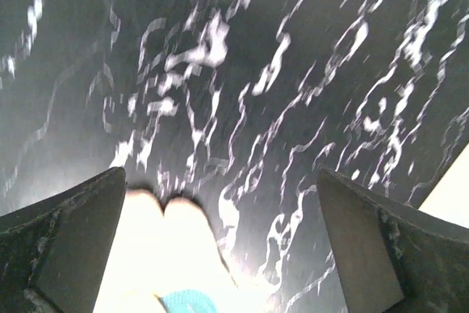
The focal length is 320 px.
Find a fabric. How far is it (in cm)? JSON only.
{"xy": [190, 307], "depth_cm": 26.7}
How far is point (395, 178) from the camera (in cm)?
29.8
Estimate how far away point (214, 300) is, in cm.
26.3
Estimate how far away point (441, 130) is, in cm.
30.3
